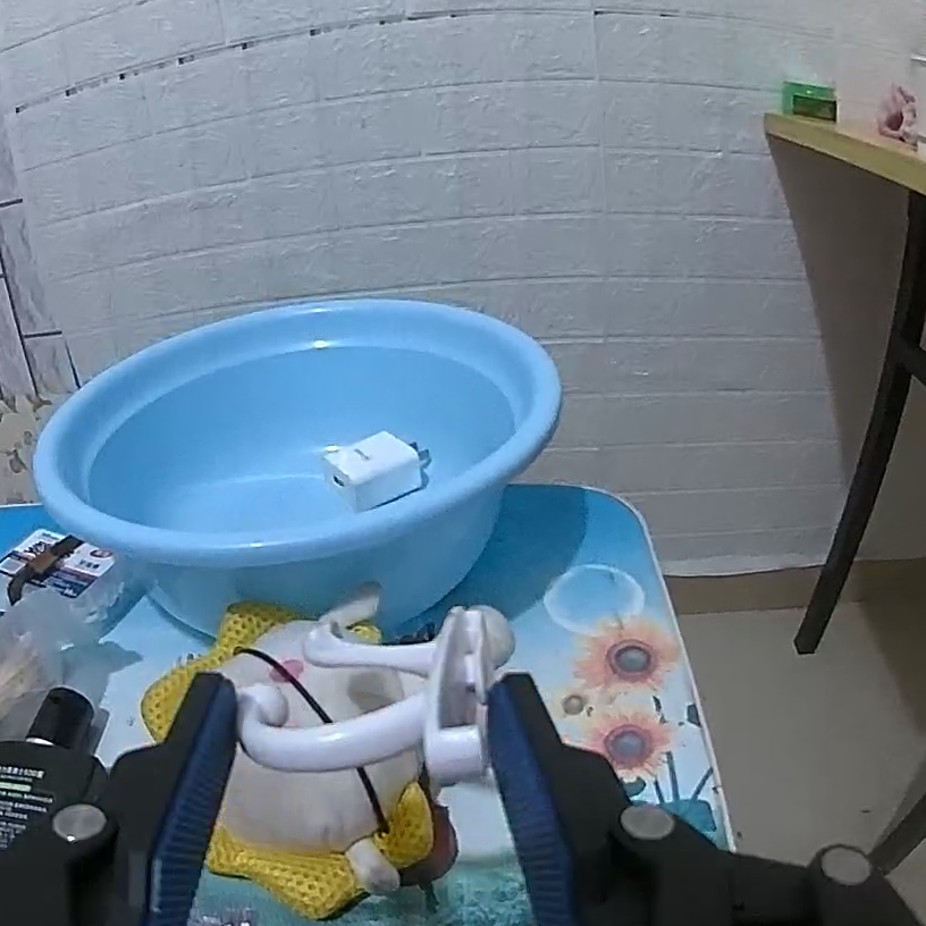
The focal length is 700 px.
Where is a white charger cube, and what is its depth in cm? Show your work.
Pixel: (372, 469)
Edge pixels: (334, 482), (425, 456)
Size in pixels = sqrt((425 - 334)**2 + (482 - 456)**2) = 95 px
True size ~ 5.3 cm
Depth = focal length * true size / size in pixels = 700 * 5.3 / 95 = 39.1 cm
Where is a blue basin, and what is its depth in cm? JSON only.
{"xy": [299, 469], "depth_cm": 43.3}
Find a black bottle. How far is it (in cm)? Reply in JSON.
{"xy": [15, 798], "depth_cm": 22.4}
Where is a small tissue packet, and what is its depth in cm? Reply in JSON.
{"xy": [60, 565], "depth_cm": 34.1}
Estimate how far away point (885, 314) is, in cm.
67.8
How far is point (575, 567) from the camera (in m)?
0.336
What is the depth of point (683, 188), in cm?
65.2
